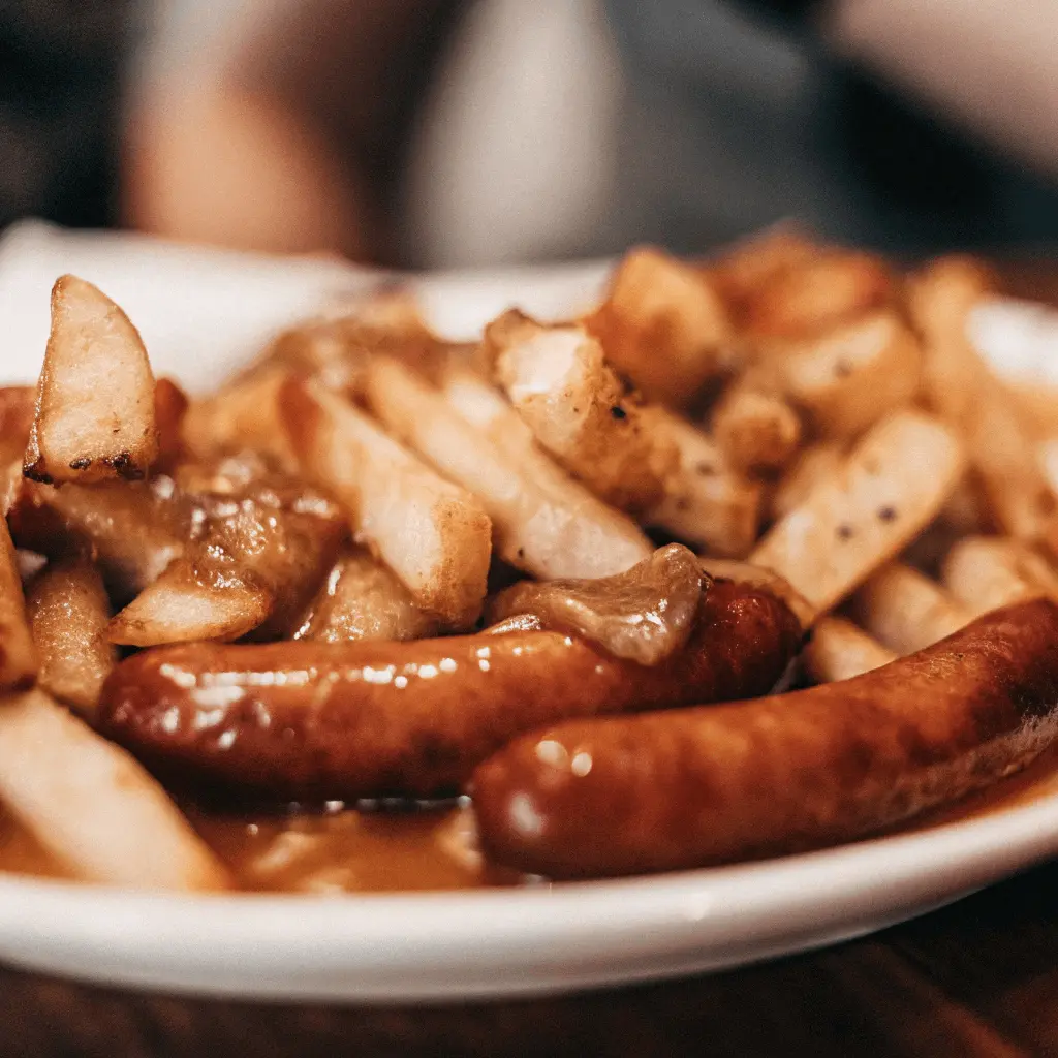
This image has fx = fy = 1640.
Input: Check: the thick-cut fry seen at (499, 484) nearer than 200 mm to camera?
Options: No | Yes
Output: No
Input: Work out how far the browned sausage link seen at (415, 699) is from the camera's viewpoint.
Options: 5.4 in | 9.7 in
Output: 9.7 in
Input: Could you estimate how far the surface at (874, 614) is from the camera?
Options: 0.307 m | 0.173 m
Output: 0.307 m
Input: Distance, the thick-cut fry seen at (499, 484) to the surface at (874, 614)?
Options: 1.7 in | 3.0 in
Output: 3.0 in
